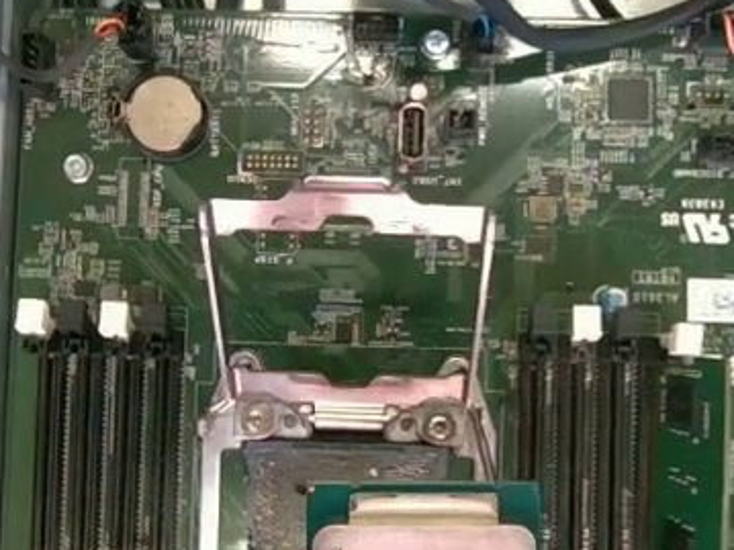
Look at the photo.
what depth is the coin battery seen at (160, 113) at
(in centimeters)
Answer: approximately 21.2 cm
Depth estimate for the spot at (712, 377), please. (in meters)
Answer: approximately 0.181 m
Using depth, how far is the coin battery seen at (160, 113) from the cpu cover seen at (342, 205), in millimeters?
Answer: approximately 53 mm
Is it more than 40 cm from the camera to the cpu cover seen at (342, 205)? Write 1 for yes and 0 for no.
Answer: 0
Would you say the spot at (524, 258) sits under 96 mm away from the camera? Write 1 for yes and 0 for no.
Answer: 0
